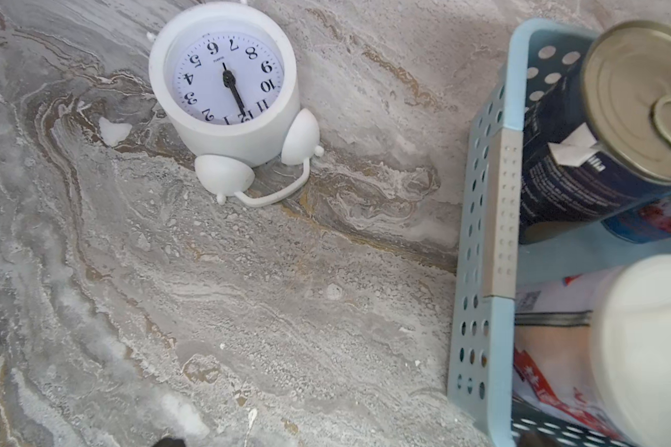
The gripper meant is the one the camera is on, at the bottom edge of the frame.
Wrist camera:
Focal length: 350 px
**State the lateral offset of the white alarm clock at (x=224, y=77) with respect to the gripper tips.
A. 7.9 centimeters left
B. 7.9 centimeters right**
A

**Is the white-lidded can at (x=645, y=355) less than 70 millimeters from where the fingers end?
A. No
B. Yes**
A

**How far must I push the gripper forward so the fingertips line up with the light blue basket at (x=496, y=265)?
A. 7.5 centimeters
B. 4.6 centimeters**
A

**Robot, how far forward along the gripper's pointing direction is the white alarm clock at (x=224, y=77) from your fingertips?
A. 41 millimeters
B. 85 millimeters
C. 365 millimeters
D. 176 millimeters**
D

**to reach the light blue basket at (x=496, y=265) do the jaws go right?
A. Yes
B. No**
A

